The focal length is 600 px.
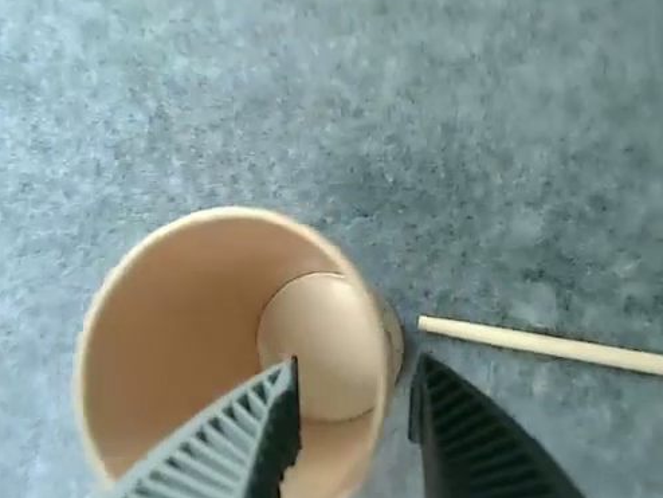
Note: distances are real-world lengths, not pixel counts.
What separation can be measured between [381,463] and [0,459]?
155mm

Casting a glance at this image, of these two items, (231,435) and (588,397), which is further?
(588,397)

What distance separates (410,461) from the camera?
20.4 centimetres

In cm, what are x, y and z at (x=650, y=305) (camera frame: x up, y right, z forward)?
(-1.8, 10.1, 18.7)

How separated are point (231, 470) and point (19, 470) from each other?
0.634 ft

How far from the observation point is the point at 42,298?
9.65 inches

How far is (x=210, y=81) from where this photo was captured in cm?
23.1

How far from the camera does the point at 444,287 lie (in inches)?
8.05

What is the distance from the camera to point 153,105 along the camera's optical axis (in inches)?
9.32

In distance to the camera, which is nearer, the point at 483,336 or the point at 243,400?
the point at 243,400

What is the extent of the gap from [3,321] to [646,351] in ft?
0.784

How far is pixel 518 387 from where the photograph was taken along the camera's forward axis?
0.196 meters

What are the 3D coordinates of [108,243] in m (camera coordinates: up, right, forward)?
(0.002, -0.086, 0.239)

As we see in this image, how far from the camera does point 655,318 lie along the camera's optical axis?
7.34 inches

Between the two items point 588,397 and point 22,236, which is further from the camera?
point 22,236

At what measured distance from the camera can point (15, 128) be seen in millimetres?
252

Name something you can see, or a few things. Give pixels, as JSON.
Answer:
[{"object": "upright cup", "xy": [189, 334]}]

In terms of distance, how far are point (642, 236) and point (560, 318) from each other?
0.119 ft
